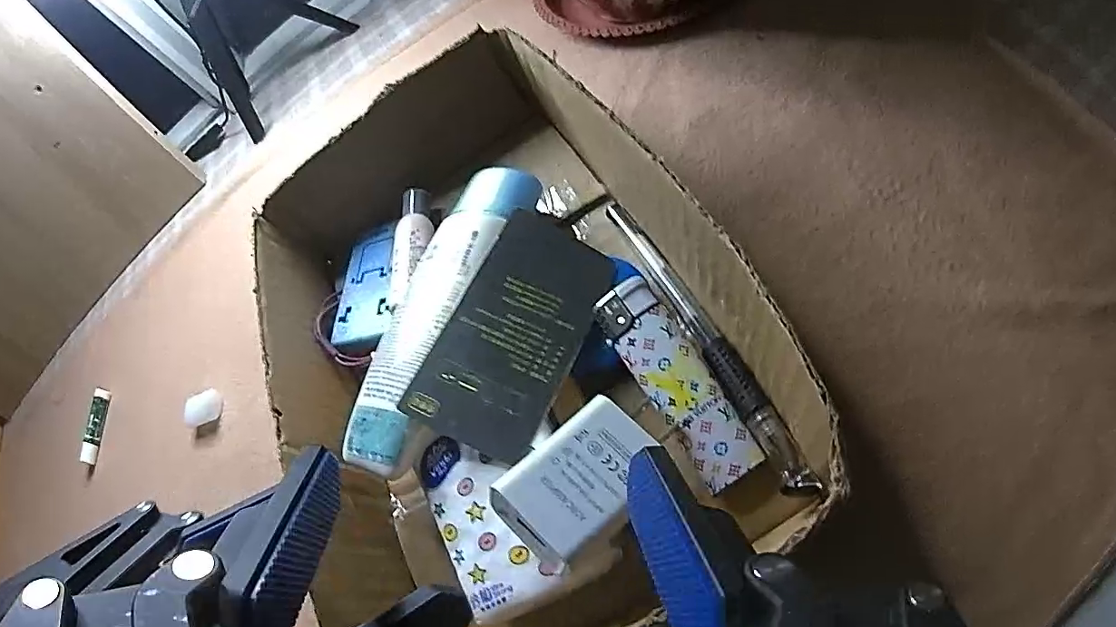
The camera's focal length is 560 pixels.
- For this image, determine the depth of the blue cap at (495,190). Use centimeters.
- Around 24.4 centimetres.
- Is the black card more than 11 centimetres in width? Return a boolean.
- False
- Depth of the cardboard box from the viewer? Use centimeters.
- Around 29.1 centimetres.
